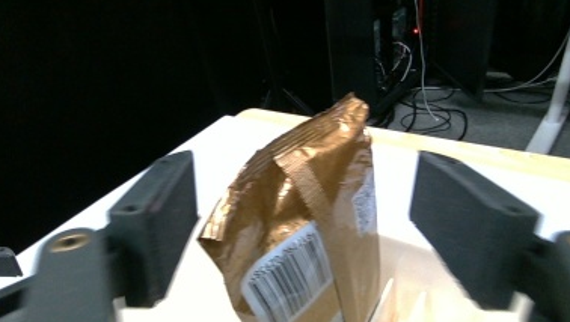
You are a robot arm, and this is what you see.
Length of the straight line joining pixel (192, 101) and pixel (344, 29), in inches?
Approx. 29.5 in
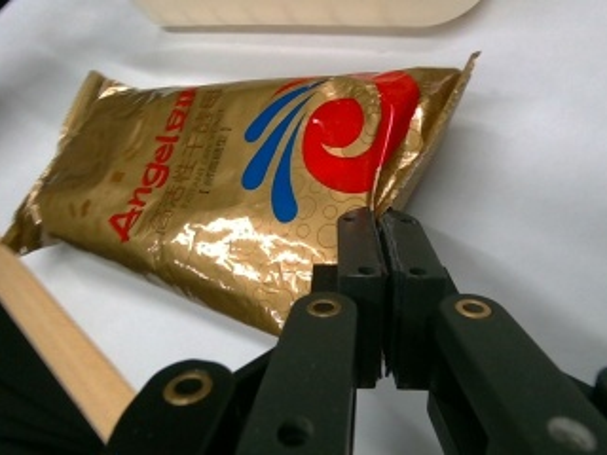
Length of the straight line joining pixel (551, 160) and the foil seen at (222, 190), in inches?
Approx. 3.9 in
